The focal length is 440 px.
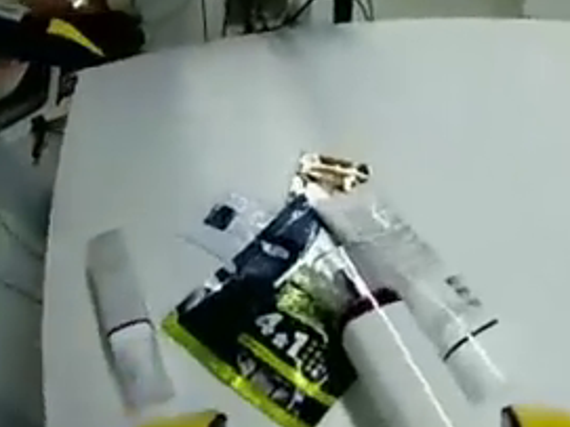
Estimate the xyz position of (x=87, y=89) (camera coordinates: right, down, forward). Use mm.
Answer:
(-253, -152, 502)

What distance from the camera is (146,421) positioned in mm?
229

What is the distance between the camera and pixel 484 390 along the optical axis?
224 mm

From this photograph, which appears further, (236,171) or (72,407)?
(236,171)

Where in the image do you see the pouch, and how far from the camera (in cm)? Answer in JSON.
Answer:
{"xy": [268, 327], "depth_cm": 26.6}

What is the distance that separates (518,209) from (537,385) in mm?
161

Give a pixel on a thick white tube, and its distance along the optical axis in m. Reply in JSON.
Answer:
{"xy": [411, 388], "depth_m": 0.200}

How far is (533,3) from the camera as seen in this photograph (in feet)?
7.671

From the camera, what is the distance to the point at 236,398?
0.238m

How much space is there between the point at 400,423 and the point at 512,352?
10.1 cm

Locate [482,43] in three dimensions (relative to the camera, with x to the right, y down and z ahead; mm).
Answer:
(284, -257, 572)

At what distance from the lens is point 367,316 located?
0.228 metres

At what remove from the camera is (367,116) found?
430mm

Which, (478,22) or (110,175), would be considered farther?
(478,22)

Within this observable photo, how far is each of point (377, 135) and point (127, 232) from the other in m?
0.240

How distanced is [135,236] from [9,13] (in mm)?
193

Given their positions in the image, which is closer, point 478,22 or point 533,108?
point 533,108

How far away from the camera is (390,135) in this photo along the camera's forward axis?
40.6cm

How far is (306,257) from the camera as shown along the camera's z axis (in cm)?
30.1
